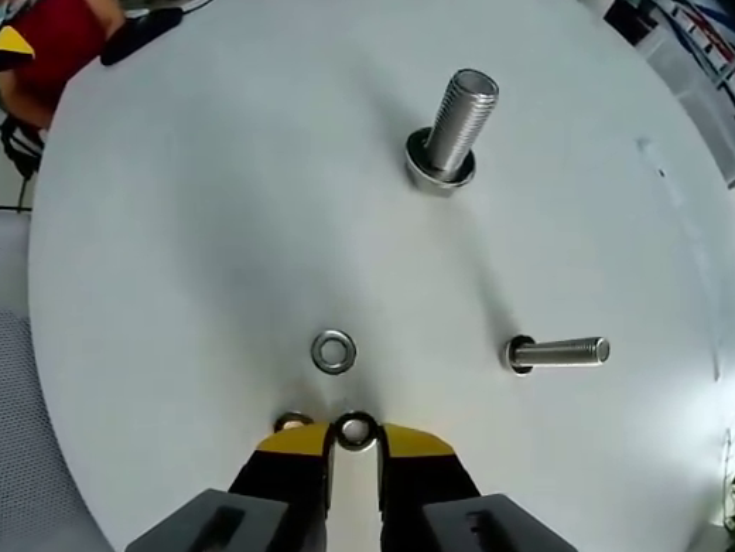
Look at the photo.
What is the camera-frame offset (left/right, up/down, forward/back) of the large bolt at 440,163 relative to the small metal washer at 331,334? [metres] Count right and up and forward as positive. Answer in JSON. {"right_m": 0.051, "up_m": 0.079, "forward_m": -0.007}
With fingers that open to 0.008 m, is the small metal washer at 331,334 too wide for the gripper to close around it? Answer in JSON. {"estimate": true}
